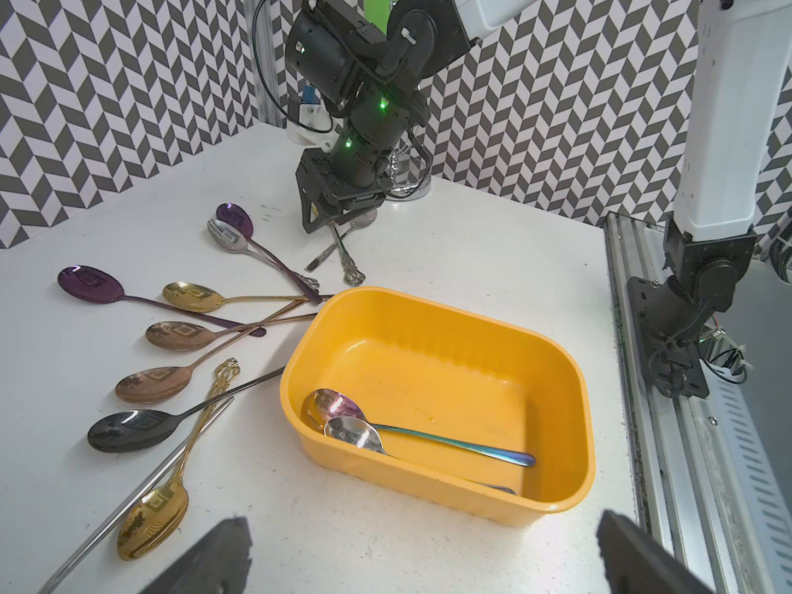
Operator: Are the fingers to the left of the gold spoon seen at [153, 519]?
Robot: Nope.
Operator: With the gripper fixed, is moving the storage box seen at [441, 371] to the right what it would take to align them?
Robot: Nope.
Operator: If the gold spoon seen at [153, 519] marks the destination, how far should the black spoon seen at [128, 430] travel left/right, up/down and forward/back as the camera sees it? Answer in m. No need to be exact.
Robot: Right by 0.04 m, then down by 0.05 m, then back by 0.03 m.
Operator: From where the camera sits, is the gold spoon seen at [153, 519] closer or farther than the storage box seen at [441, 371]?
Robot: Closer.
